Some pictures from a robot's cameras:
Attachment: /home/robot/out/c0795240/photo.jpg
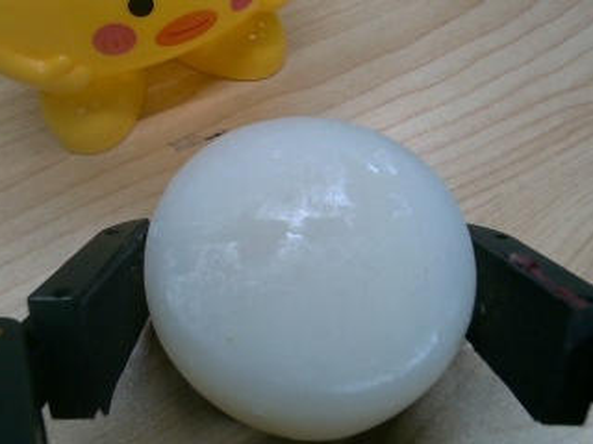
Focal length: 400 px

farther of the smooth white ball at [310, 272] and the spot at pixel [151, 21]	The spot at pixel [151, 21].
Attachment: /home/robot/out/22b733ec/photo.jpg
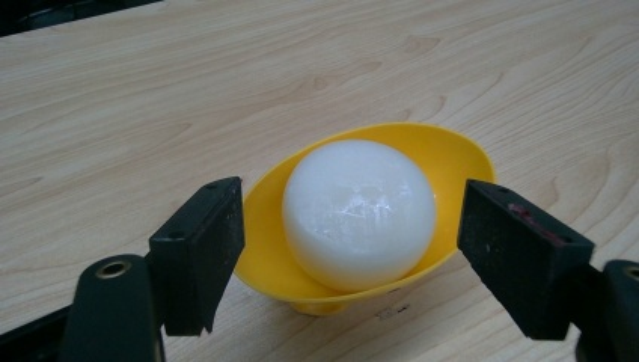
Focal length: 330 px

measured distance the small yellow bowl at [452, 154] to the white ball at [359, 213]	7.1 centimetres.
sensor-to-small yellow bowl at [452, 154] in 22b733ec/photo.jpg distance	16.8 centimetres.
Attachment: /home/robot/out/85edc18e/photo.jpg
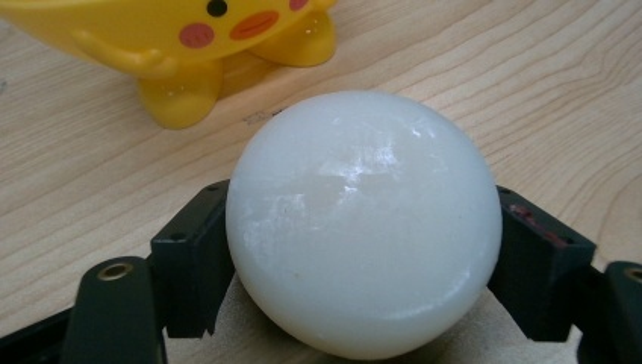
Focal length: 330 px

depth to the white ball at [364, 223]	6.8 centimetres.
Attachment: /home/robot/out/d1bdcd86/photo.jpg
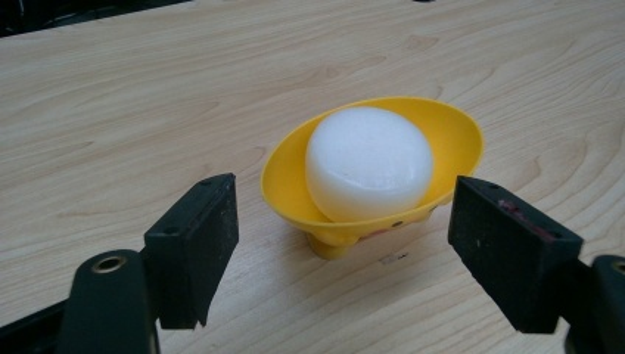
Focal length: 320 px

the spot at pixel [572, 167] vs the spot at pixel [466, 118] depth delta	5.0 centimetres.
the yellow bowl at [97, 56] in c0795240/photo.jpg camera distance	9.5 centimetres.
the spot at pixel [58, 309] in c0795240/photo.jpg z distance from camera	6.0 centimetres.
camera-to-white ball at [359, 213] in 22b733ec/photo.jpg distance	12.9 centimetres.
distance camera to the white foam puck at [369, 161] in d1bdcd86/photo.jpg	15.4 centimetres.
